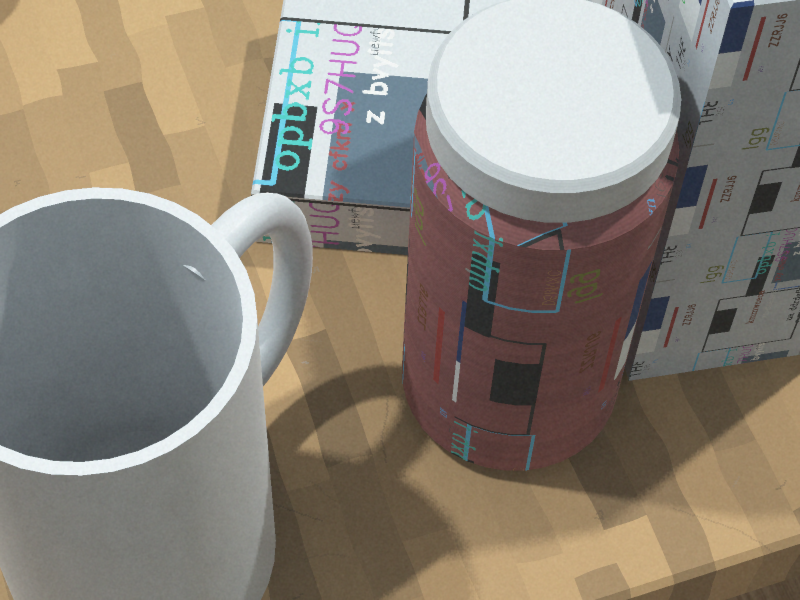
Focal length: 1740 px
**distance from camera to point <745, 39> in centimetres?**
About 37.4 centimeters

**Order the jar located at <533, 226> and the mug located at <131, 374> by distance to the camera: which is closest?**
The jar

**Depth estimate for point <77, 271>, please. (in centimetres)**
About 41.1 centimeters

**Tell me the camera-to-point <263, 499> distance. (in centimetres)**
About 42.4 centimeters

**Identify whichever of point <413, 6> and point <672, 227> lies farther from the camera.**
Point <413, 6>

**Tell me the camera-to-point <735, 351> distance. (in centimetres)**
About 49.4 centimeters

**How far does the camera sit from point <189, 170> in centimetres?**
About 53.4 centimeters

